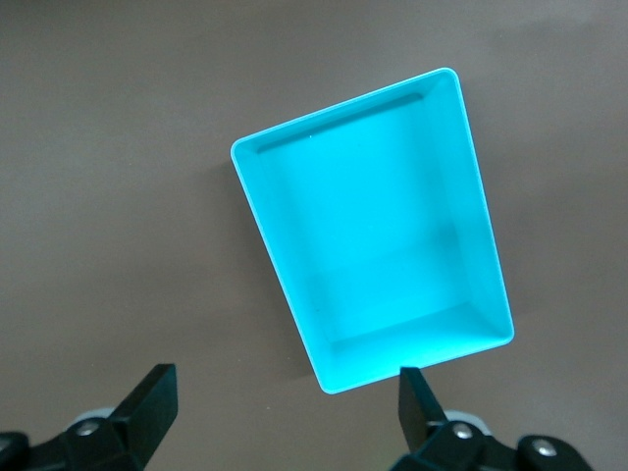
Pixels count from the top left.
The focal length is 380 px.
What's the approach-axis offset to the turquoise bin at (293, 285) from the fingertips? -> 0.308 metres
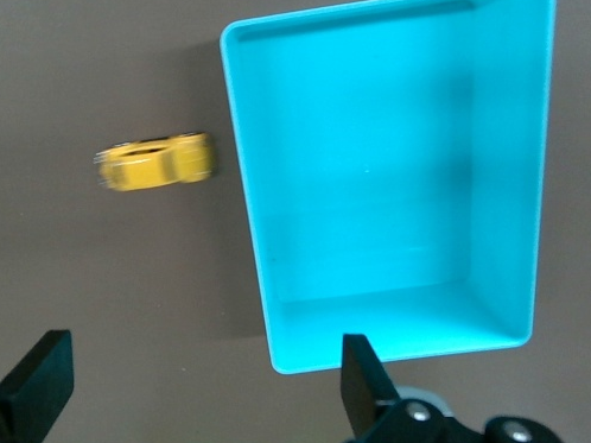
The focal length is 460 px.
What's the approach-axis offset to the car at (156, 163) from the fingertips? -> 0.251 metres
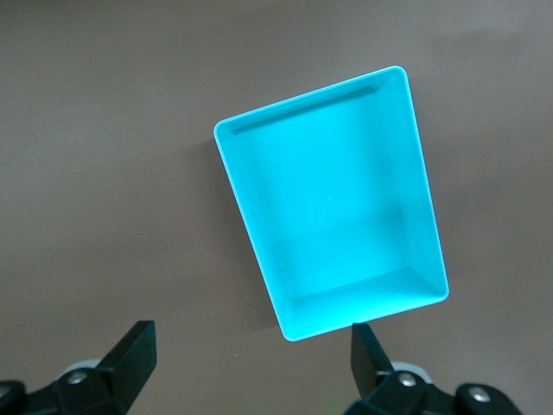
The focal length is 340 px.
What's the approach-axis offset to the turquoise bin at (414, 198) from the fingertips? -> 0.308 metres
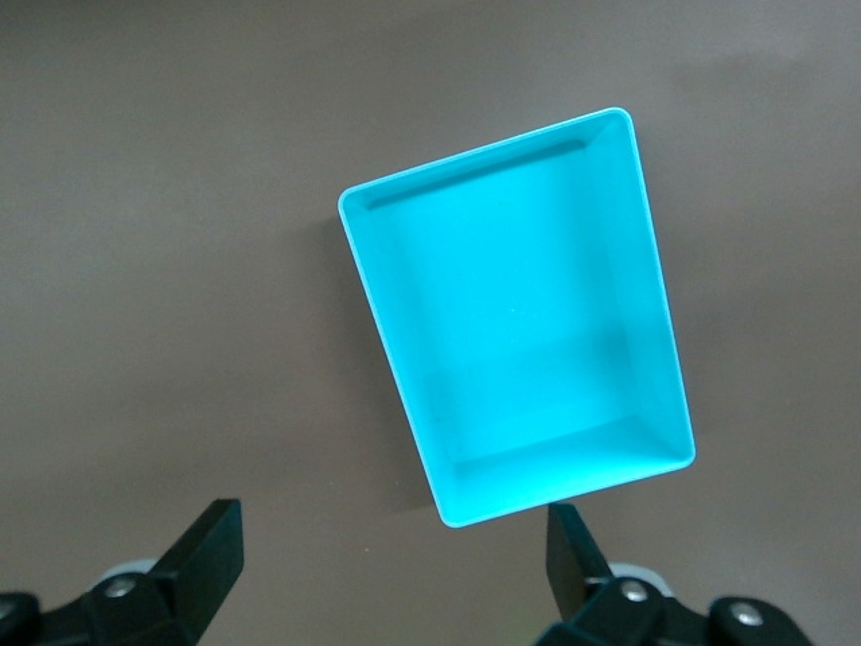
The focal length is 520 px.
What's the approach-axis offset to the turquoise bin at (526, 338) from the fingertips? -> 0.382 metres
